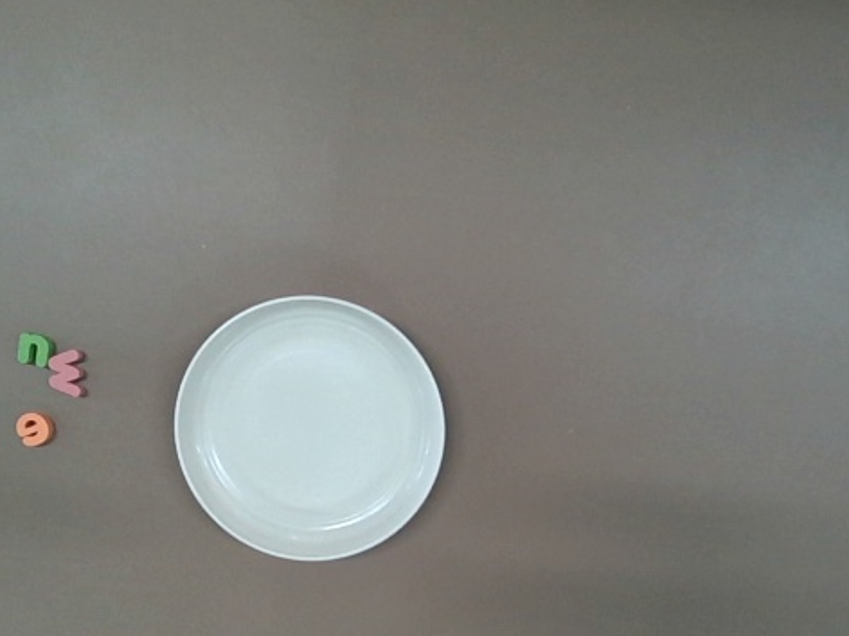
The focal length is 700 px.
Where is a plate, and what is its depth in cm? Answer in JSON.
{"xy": [308, 406], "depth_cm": 52.9}
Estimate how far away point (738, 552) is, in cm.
54.0
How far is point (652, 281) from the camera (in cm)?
50.7
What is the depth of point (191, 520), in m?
0.556
